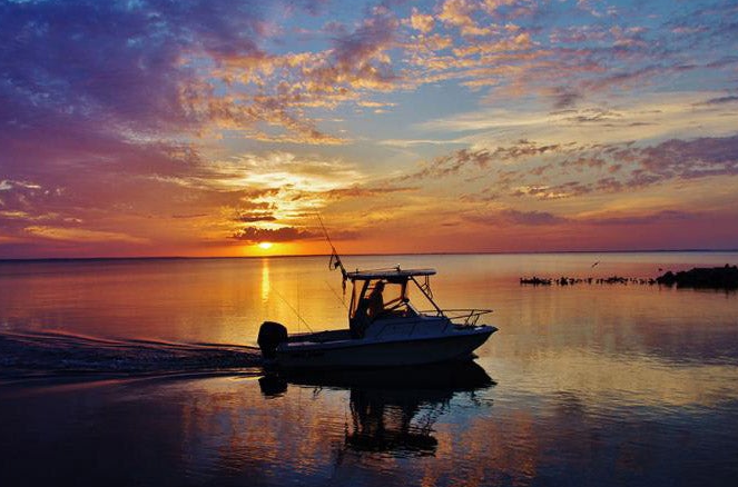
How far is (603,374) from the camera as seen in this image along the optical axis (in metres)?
24.9

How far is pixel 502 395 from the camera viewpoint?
21639 millimetres

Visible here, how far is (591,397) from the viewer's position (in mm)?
21061

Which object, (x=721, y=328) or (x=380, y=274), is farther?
(x=721, y=328)

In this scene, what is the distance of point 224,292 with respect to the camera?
71648 millimetres

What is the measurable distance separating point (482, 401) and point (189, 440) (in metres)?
9.84

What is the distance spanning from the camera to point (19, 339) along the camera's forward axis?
1251 inches

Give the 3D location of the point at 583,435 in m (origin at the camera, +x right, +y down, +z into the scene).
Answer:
(5.88, 5.29, 16.89)

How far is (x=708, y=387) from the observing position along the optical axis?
22.2m

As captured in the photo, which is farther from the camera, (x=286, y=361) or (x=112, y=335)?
(x=112, y=335)

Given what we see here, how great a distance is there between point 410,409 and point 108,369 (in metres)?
13.1

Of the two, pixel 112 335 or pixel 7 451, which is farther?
pixel 112 335

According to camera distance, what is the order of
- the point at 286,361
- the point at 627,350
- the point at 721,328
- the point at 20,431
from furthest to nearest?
the point at 721,328
the point at 627,350
the point at 286,361
the point at 20,431

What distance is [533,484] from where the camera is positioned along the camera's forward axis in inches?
530

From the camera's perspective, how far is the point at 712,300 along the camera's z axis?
53525mm

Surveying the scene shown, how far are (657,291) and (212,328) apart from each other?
4877 centimetres

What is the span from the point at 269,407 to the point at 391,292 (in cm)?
836

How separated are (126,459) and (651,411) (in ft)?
50.9

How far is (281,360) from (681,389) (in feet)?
50.2

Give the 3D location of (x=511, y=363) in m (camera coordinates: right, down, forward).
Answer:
(6.39, 5.41, 27.52)

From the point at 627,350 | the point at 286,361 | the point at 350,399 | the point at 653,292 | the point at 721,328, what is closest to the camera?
the point at 350,399

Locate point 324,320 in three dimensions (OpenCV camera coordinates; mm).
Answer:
(-3253, 5630, 43482)

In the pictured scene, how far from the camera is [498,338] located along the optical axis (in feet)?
112
